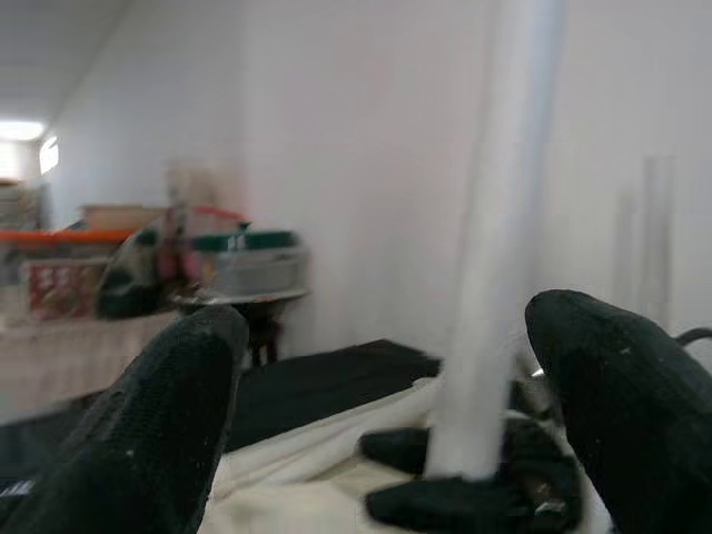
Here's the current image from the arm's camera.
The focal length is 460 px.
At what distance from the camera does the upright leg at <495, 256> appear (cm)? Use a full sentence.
From the viewpoint of this photo, the upright leg at <495, 256> is 23.3 cm away.
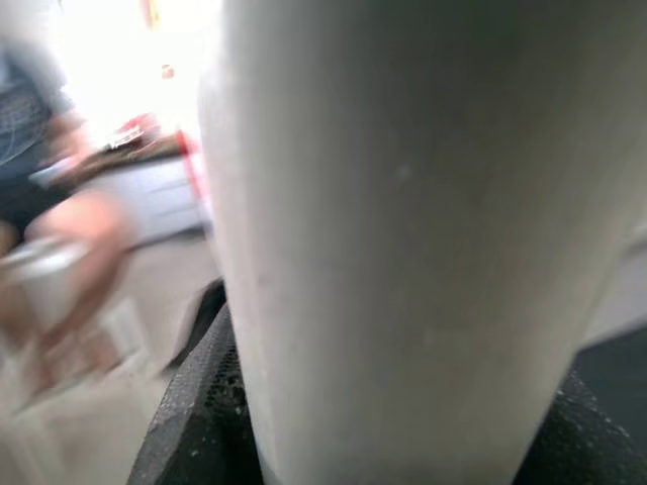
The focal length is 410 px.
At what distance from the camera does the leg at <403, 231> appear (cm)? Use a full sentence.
From the viewpoint of this photo, the leg at <403, 231> is 4.9 cm away.
